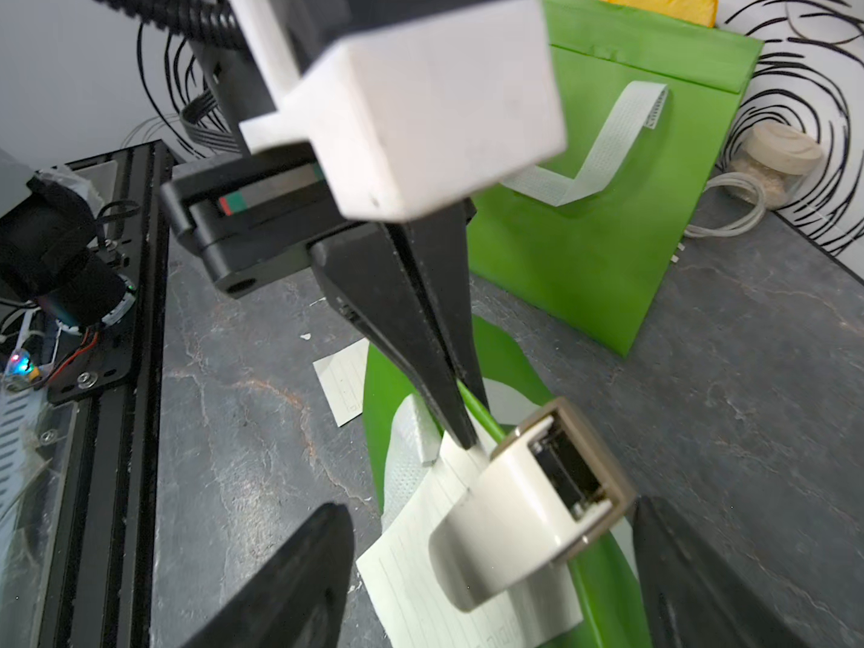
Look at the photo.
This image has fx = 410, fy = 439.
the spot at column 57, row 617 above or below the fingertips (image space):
below
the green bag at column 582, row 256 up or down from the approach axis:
down
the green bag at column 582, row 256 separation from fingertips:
280 millimetres
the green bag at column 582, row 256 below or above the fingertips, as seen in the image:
above
